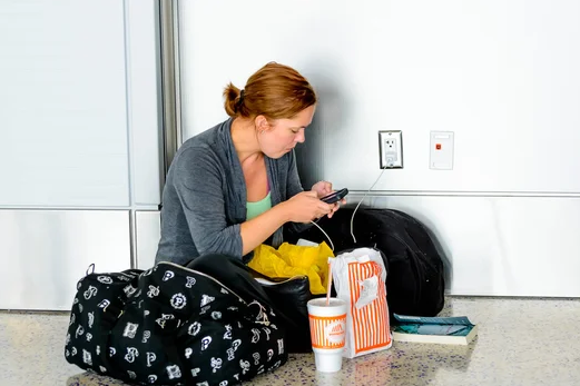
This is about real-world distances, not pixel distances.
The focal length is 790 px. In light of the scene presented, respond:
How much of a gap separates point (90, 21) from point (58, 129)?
0.37 meters

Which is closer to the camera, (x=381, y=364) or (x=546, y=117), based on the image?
(x=381, y=364)

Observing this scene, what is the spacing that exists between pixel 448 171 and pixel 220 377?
1.19 m

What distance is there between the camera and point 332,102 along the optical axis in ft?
8.68

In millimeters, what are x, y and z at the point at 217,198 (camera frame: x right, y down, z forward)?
(-197, 15, 2154)

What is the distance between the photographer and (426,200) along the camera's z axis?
263 centimetres

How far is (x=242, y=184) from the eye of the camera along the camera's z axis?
7.38 ft

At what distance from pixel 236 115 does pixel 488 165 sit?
88cm

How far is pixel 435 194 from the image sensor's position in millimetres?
2625

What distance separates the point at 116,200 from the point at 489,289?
4.18 feet

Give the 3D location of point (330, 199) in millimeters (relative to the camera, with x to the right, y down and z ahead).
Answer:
(114, 19, 2257)

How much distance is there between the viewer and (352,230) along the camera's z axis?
8.31 feet

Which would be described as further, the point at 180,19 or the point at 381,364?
the point at 180,19

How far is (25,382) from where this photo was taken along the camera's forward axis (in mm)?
1920

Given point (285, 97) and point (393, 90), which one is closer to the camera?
point (285, 97)

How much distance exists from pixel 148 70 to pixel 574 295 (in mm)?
1581

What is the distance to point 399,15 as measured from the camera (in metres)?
2.58

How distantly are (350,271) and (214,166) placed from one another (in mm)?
484

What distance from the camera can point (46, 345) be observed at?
7.34 ft

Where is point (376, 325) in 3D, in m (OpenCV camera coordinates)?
(0.23, 0.34, 2.05)

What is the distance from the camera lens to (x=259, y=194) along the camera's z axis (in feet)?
7.71
